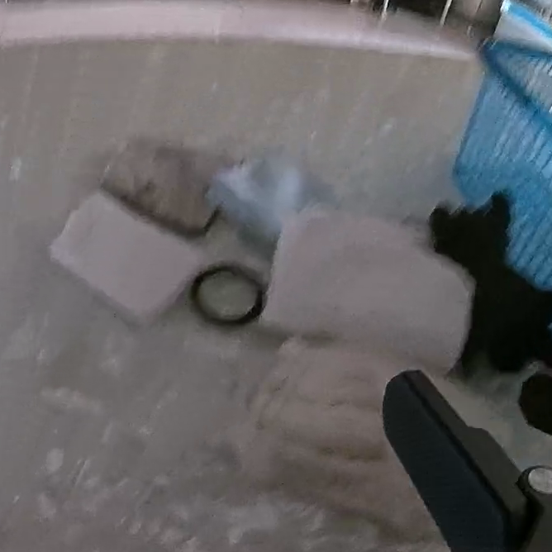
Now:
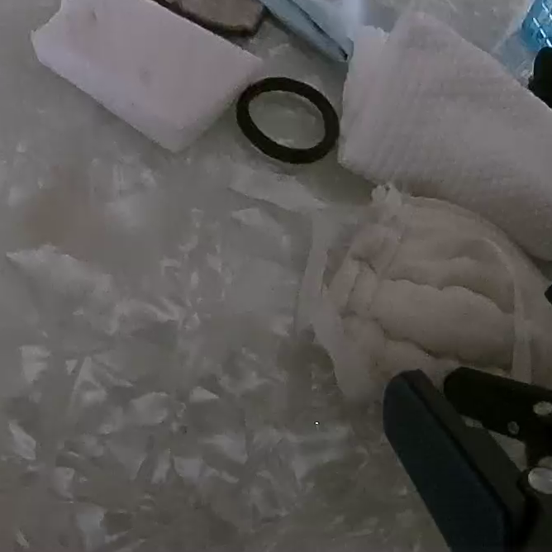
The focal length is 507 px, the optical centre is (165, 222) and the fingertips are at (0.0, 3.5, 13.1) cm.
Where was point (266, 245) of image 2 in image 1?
[208, 383]
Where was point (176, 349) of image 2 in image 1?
[145, 451]
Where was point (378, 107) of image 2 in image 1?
[284, 282]
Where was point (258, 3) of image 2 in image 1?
[210, 204]
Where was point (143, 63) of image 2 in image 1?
[122, 264]
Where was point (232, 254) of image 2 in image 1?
[184, 389]
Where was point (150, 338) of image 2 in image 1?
[129, 444]
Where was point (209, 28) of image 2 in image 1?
[173, 230]
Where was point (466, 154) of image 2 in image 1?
[355, 308]
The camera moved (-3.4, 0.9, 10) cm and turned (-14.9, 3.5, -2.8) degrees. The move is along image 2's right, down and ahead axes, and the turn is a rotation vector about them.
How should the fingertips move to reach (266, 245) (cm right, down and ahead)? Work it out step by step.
Match in image 1: (208, 383)
Lens distortion: small
Without the rotation = (208, 383) rotated by (14.9, -3.5, 2.8) degrees = (171, 247)
Disparity in x = 171 − 266 = -95 px
Pixels from centre = 171 − 165 = 6 px
Depth = (focal length × move right − pixels from centre × move ahead) / disparity = (507 × (-3.4) − 6 × 10) / (-95) = (-1723.8 − 60) / (-95) = -1783.8 / (-95) = 18.8 cm
Right of the camera = (x − centre x) × depth / focal length = (266 − 165) × 18.8 / 507 = 3.7 cm
Down from the camera = (y − centre y) × depth / focal length = (245 − 222) × 18.8 / 507 = 0.9 cm
Offset = (right, down, depth) − fingertips = (3.7, 0.9, 18.8) − (0.0, 3.5, 13.1) = (3.7, -2.6, 5.7) cm
Between the fingers? no
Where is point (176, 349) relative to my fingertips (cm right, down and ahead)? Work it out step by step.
Match in image 1: (145, 451)
Lens distortion: large, but it has little effect on this depth
Without the rotation = (145, 451) rotated by (14.9, -3.5, 2.8) degrees = (109, 305)
Disparity in x = 109 − 176 = -67 px
Pixels from centre = 109 − 165 = -56 px
Depth = (focal length × move right − pixels from centre × move ahead) / disparity = (507 × (-3.4) − (-56) × 10) / (-67) = (-1723.8 − (-560)) / (-67) = -1163.8 / (-67) = 17.4 cm
Right of the camera = (x − centre x) × depth / focal length = (176 − 165) × 17.4 / 507 = 0.4 cm
Down from the camera = (y − centre y) × depth / focal length = (349 − 222) × 17.4 / 507 = 4.4 cm
Offset = (right, down, depth) − fingertips = (0.4, 4.4, 17.4) − (0.0, 3.5, 13.1) = (0.4, 0.9, 4.3) cm
Between the fingers? no
